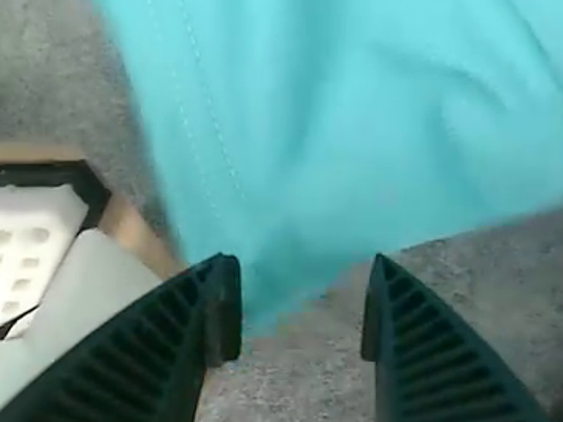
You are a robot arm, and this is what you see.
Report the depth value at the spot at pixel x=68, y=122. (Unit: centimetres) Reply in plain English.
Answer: In camera coordinates, the spot at pixel x=68, y=122 has a depth of 18.5 cm.
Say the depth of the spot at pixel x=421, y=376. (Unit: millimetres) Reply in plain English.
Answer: The spot at pixel x=421, y=376 has a depth from the camera of 101 mm.
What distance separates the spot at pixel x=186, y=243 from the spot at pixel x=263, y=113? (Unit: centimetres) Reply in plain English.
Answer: The distance of the spot at pixel x=186, y=243 from the spot at pixel x=263, y=113 is about 4.9 cm.
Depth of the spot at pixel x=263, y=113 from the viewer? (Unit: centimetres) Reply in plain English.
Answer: Along the camera's viewing axis, the spot at pixel x=263, y=113 is 17.2 cm out.
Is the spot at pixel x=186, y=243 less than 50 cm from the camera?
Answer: Yes.
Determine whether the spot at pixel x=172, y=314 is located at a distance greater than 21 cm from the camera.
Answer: No.
